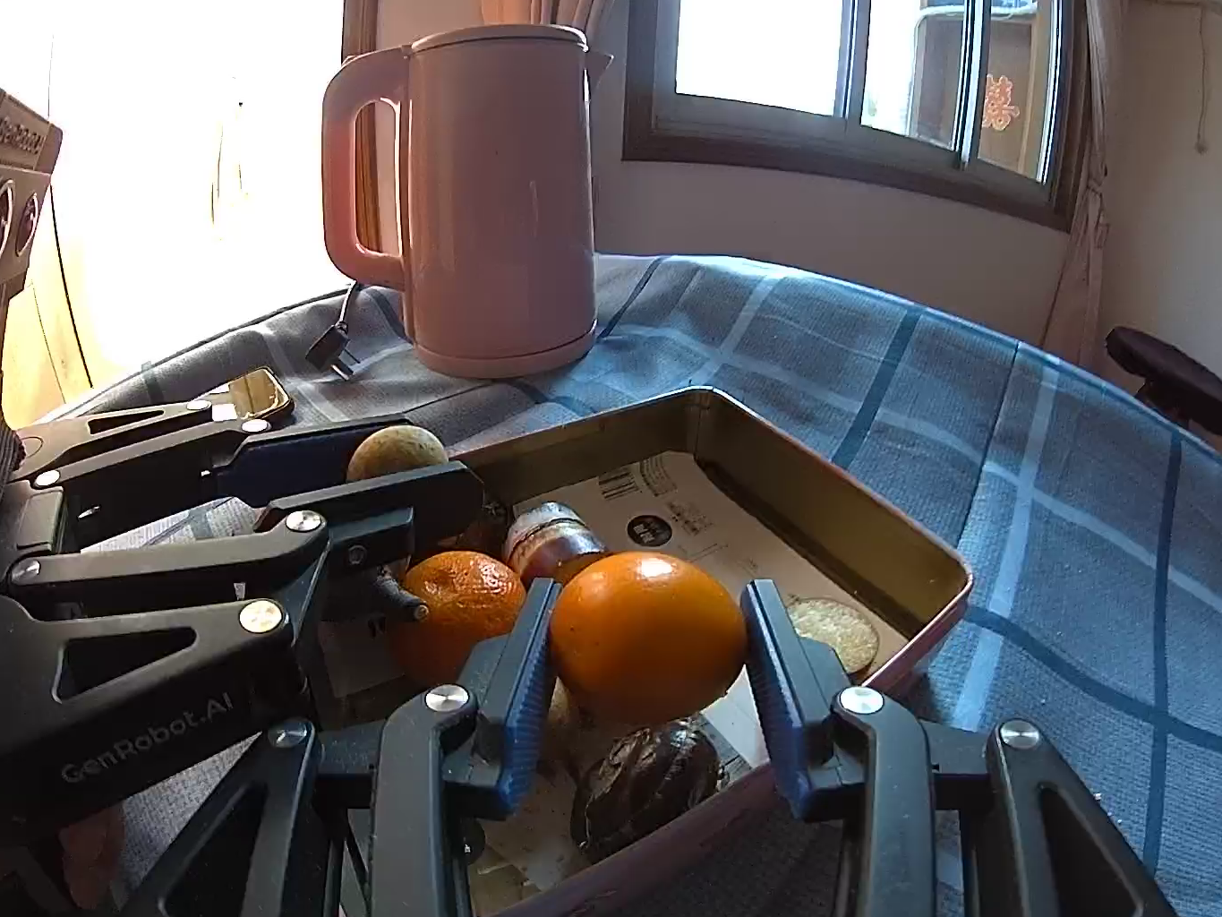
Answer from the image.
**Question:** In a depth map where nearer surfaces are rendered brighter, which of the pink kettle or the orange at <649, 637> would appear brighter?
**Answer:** the orange

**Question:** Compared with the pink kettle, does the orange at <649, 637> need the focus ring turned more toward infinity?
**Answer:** no

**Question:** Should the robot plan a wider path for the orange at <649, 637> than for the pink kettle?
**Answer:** no

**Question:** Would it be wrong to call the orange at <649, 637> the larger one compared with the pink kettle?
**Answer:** yes

